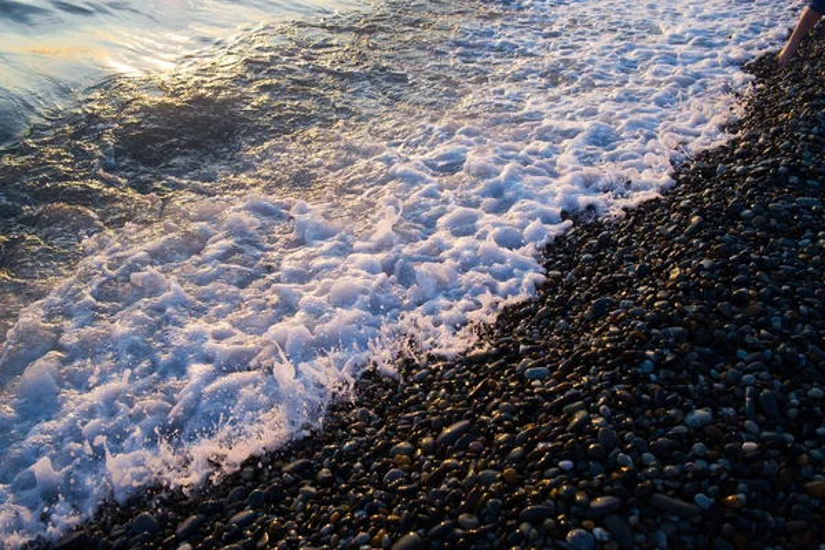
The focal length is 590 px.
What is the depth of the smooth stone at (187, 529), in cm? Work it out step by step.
Opposite edges: (176, 535), (201, 518)
True size ≈ 18.5 cm
Apparent size = sqrt((201 - 176)^2 + (535 - 518)^2) = 30 px
Depth = focal length * true size / apparent size = 590 * 18.5 / 30 = 363.8 cm
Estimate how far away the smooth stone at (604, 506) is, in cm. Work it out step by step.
Opposite edges: (588, 510), (621, 502)
True size ≈ 16.8 cm
Apparent size = sqrt((621 - 588)^2 + (510 - 502)^2) = 34 px
Depth = focal length * true size / apparent size = 590 * 16.8 / 34 = 291.5 cm
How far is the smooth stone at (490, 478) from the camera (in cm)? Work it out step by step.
Opposite edges: (476, 476), (499, 479)
True size ≈ 12.8 cm
Apparent size = sqrt((499 - 476)^2 + (479 - 476)^2) = 23 px
Depth = focal length * true size / apparent size = 590 * 12.8 / 23 = 328.3 cm
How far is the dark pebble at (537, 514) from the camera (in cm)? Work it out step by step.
Opposite edges: (519, 516), (555, 510)
True size ≈ 19.1 cm
Apparent size = sqrt((555 - 519)^2 + (516 - 510)^2) = 36 px
Depth = focal length * true size / apparent size = 590 * 19.1 / 36 = 313.0 cm
